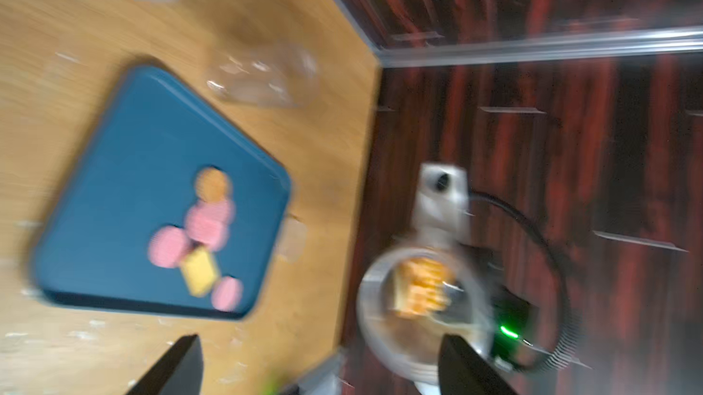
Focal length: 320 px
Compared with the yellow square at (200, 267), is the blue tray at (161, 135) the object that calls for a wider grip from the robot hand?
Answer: Yes.
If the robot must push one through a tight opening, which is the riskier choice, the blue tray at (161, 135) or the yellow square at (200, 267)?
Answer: The blue tray.
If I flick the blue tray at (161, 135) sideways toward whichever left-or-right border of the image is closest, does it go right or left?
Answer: Left.
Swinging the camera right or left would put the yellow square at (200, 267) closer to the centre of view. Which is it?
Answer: Left.
